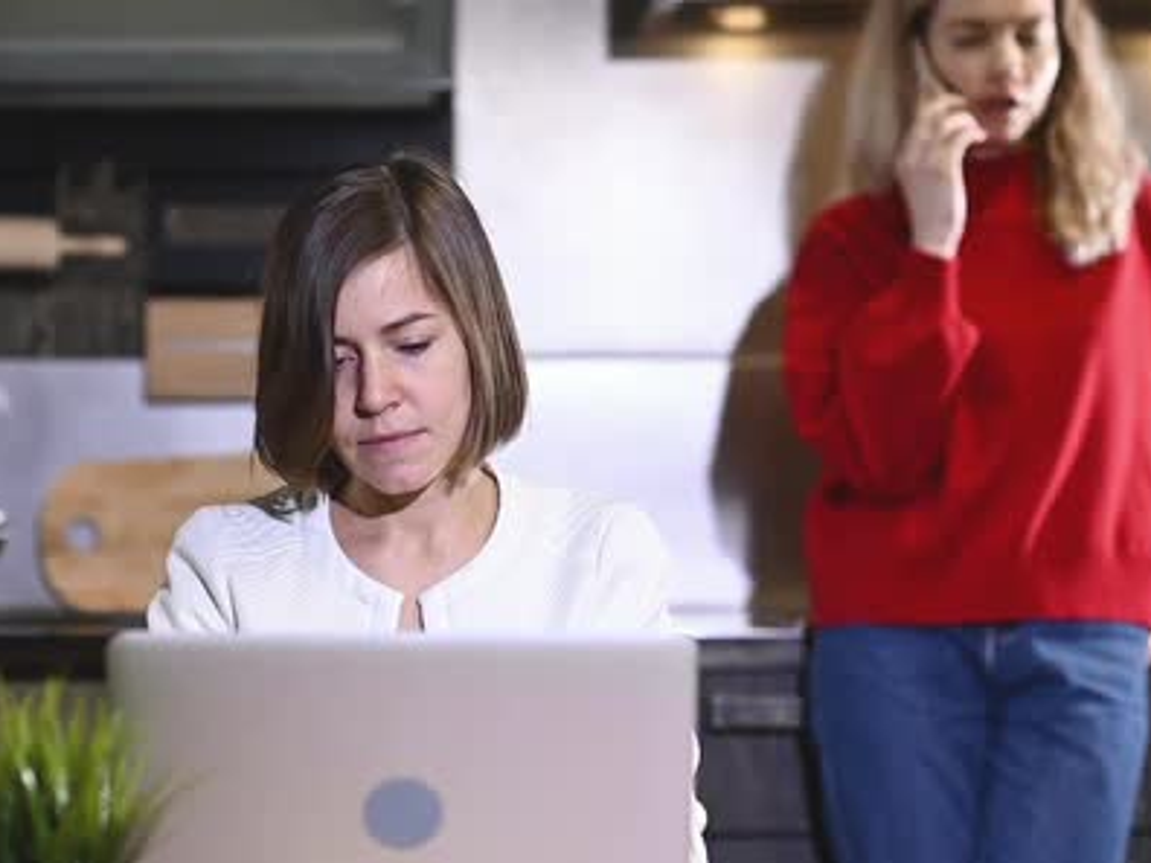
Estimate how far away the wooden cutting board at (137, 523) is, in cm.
382.4
